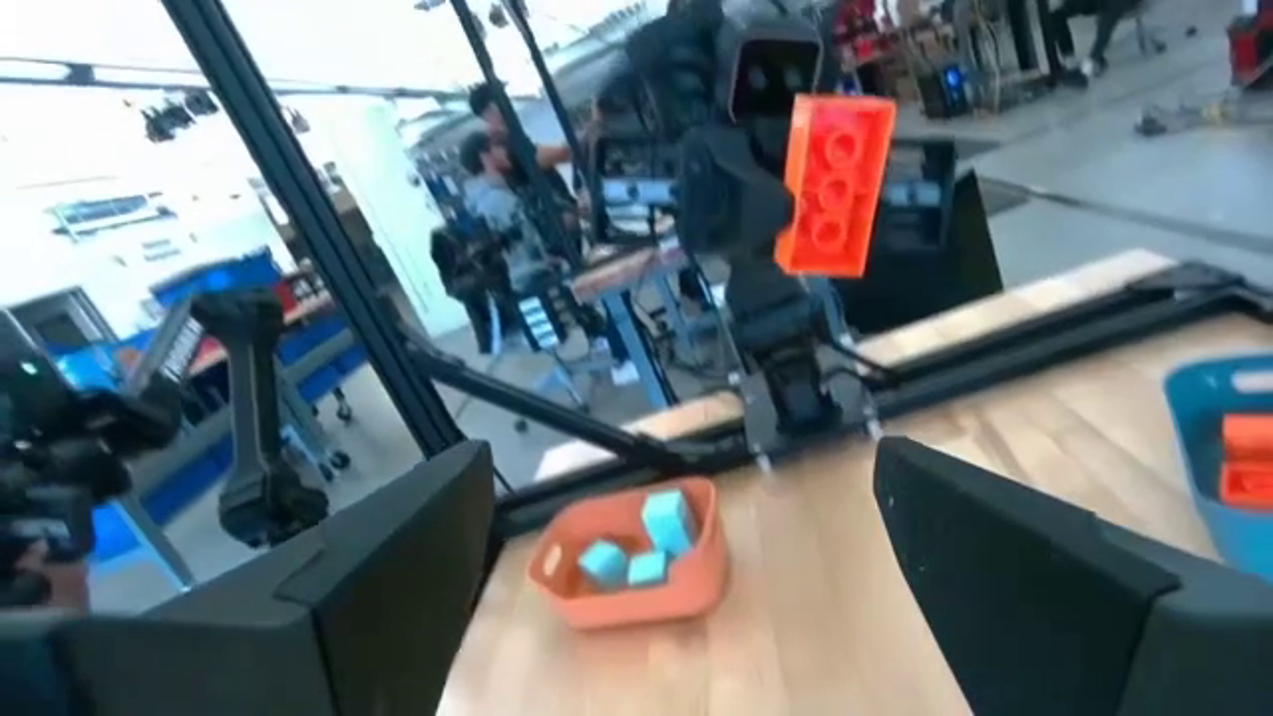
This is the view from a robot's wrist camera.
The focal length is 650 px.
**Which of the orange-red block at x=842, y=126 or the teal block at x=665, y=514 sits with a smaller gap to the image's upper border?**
The orange-red block

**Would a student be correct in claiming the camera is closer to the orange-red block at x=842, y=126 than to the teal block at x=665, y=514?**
Yes

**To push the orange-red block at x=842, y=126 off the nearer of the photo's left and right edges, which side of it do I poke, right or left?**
Left

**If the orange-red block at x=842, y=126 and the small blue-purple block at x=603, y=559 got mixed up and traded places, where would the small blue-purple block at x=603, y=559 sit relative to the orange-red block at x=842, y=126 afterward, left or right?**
Right

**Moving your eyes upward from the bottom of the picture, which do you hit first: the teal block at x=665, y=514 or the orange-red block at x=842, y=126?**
The teal block

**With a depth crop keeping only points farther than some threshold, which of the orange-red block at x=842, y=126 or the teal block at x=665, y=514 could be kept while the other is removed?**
The teal block

